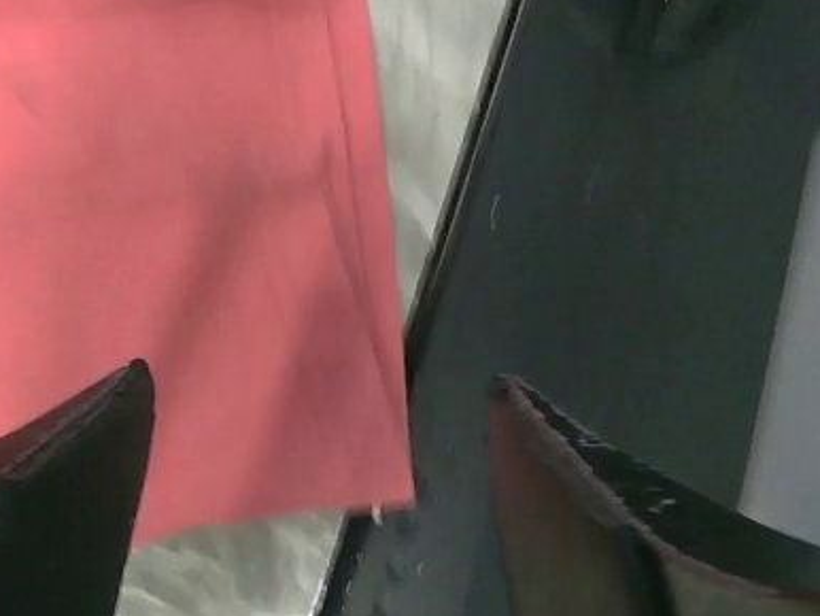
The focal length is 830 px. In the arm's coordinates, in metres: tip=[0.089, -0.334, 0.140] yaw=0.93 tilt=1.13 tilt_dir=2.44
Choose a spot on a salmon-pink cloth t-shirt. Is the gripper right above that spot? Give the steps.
Salmon-pink cloth t-shirt: at (28, 117)
Spot straight below the gripper: (282, 439)
Gap right in the picture ~ -0.087 m
Gap up in the picture ~ 0.102 m
Picture right, in the arm's axes = (cos(yaw), sin(yaw)) = (cos(0.93), sin(0.93)) = (0.598, 0.802)
Picture up, in the arm's axes = (-sin(yaw), cos(yaw)) = (-0.802, 0.598)
Move = gap right * picture right + gap up * picture up = -0.087 * (0.598, 0.802) + 0.102 * (-0.802, 0.598) = (-0.134, -0.009) m
Goal = tip + move = (0.089, -0.334) + (-0.134, -0.009) = (-0.045, -0.343) m
Length of the move = sqrt((-0.134)**2 + (-0.009)**2) = 0.134 m
Lined up (within 0.02 m)? 0.134 >= 0.02, so no
